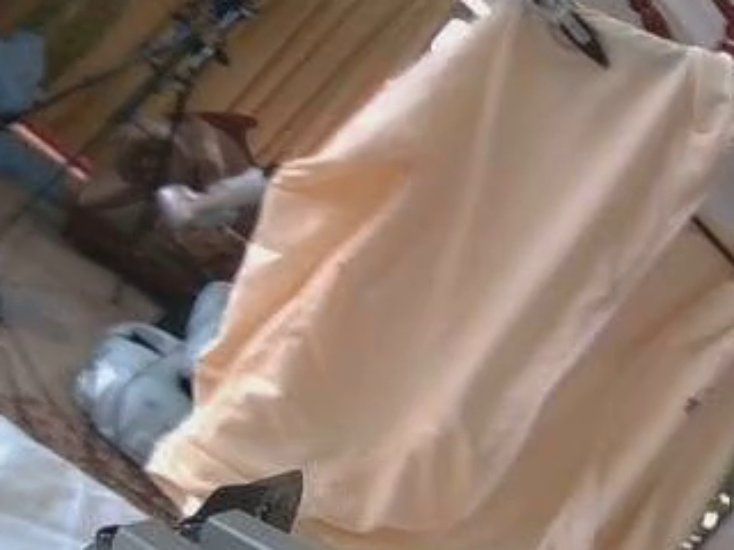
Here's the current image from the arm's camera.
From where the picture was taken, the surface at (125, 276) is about 397.2 cm away.
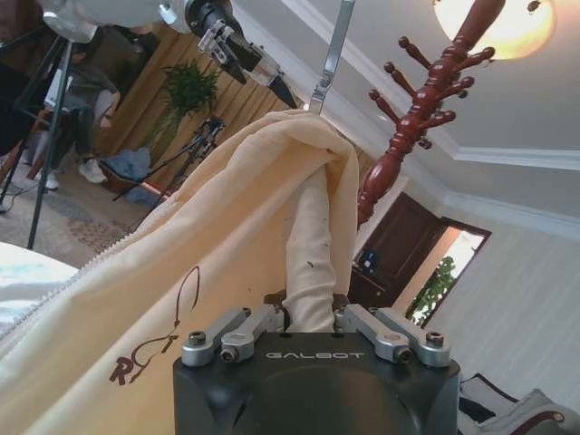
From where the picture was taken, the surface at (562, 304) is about 330.6 cm away.
